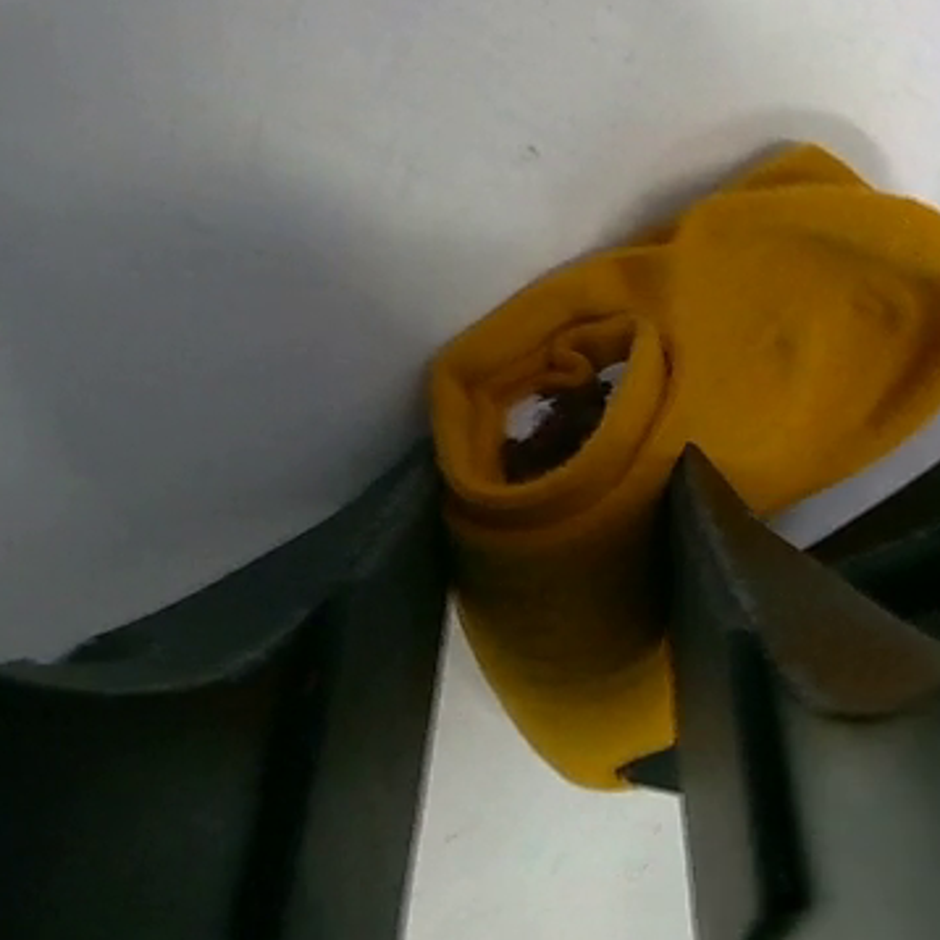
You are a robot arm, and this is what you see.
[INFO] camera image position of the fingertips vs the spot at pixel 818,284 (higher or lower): lower
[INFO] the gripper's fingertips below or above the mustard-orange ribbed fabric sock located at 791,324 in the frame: below
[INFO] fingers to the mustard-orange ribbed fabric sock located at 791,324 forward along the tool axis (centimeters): 3
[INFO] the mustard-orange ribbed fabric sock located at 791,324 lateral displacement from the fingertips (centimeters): right: 4
